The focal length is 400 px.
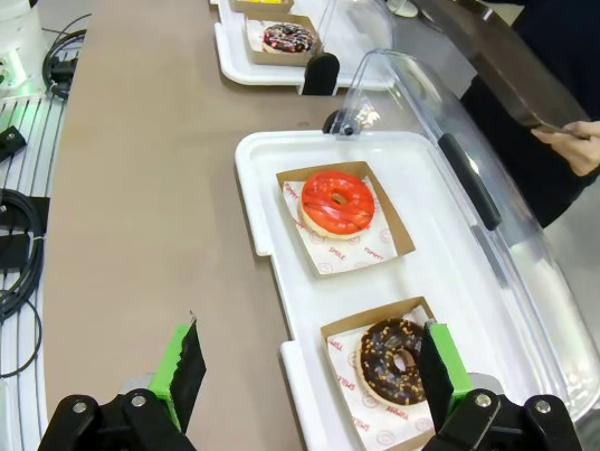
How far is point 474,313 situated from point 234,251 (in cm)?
30.1

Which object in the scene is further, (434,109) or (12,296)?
(12,296)

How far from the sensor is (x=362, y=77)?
46.1 centimetres

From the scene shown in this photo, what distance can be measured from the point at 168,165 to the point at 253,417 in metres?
0.322

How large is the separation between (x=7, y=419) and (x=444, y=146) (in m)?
0.605

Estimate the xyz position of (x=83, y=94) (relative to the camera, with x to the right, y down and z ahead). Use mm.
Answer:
(-334, -200, 539)

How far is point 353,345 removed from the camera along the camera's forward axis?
406 mm

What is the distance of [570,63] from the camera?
19.16 inches

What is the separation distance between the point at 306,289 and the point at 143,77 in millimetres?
426

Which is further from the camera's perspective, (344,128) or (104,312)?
(344,128)

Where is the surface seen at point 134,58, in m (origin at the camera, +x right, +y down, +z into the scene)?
(-0.281, -0.281, 0.606)

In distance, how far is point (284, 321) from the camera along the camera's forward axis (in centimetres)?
41.7

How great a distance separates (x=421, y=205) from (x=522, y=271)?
0.267 m

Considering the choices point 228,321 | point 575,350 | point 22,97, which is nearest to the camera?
point 575,350

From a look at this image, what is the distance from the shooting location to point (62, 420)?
0.076 metres

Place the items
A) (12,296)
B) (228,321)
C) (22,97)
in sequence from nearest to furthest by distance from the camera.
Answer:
(228,321), (12,296), (22,97)

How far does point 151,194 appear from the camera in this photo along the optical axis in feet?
1.539

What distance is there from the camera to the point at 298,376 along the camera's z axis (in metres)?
0.360

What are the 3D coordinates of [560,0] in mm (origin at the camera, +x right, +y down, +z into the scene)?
(408, -350, 468)

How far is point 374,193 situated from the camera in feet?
1.691

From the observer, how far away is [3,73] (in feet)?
2.130

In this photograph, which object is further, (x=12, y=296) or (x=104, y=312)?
(x=12, y=296)

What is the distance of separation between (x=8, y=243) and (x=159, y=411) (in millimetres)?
600
